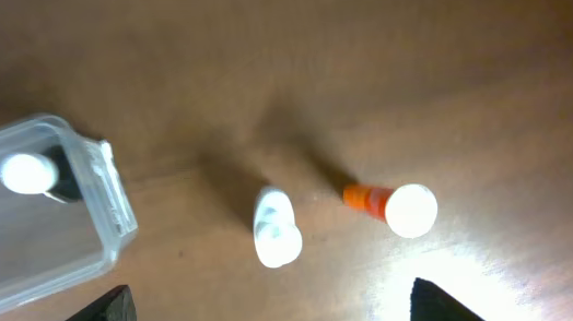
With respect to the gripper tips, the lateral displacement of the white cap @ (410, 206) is 4 in to the right.
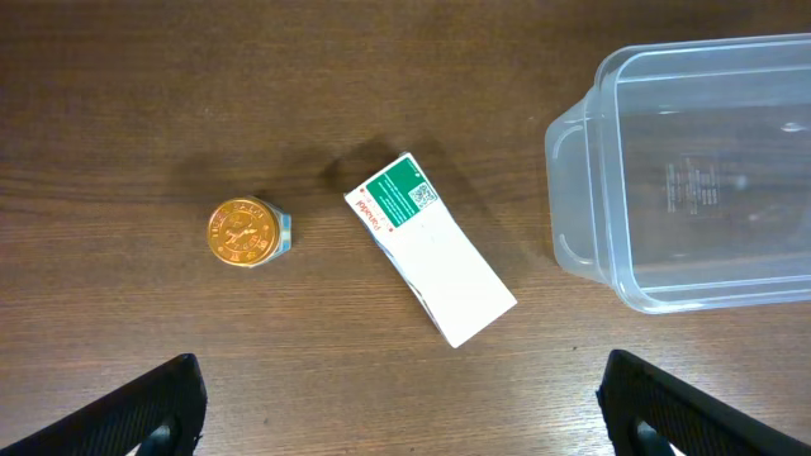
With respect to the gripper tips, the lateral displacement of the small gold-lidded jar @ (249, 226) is 4 in to the left.
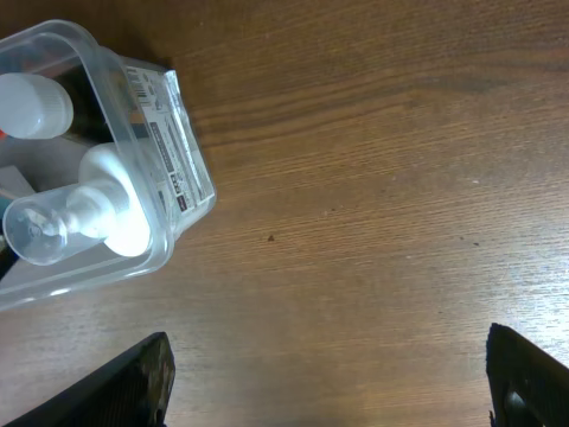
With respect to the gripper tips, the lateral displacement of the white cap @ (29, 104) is 5 in to the left.
